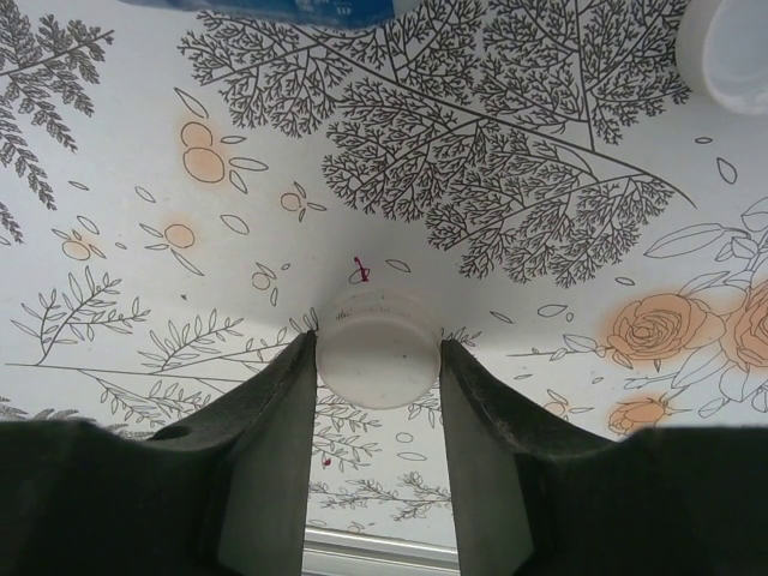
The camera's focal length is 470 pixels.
Tell the distance of the fingers tips to the white cap.
Answer: 0.7 in.
